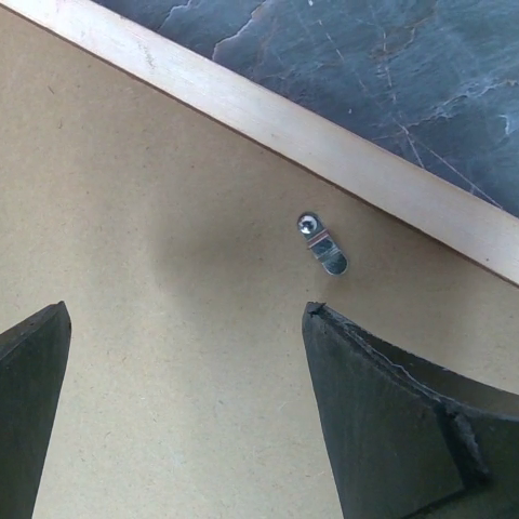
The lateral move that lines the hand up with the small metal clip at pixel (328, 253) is 50mm right.
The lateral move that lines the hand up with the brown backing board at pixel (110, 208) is 30mm left.
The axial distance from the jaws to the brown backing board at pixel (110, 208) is 55mm.
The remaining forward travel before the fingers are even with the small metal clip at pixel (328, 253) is 23mm.
